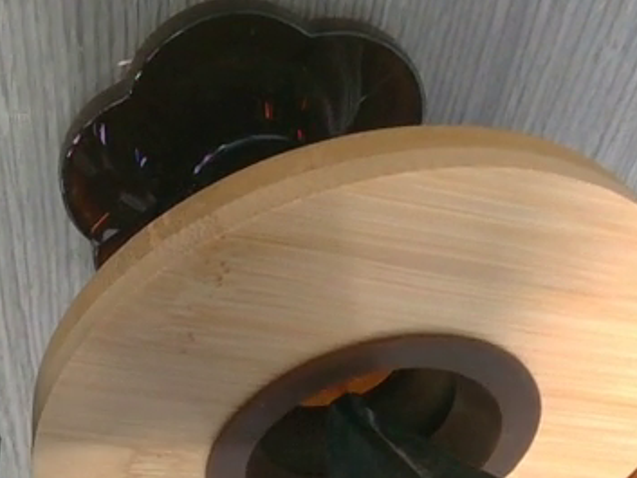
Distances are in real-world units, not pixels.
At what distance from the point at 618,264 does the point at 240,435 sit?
6.4 cm

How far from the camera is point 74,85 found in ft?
0.602

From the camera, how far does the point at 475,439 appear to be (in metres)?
0.149

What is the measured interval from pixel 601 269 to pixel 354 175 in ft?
0.148

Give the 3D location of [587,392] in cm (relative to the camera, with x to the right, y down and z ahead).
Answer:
(4.6, 2.7, 14.5)

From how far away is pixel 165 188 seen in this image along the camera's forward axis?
0.193 metres

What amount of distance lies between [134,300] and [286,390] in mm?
32

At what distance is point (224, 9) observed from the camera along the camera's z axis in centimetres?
17.9

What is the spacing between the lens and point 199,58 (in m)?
0.175

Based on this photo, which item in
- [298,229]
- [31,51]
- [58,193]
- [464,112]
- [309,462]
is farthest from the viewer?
[464,112]

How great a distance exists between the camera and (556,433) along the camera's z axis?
0.495 ft

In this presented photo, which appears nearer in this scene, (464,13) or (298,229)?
(298,229)

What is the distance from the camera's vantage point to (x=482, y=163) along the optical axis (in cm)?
10.9

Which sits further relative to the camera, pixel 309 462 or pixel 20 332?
pixel 20 332

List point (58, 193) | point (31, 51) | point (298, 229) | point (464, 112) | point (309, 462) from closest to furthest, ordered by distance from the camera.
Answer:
point (298, 229)
point (309, 462)
point (31, 51)
point (58, 193)
point (464, 112)

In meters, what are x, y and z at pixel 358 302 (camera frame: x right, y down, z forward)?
(0.005, 0.009, 0.117)

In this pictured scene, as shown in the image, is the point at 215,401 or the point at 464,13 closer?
the point at 215,401

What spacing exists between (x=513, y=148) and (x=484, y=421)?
2.18 inches

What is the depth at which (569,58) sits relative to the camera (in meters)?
0.219

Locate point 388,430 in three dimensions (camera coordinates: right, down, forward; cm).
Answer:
(1.0, 2.8, 11.4)

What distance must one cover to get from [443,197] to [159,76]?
8.9 centimetres

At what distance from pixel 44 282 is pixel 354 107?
98 millimetres

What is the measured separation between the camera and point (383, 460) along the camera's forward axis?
10.8cm
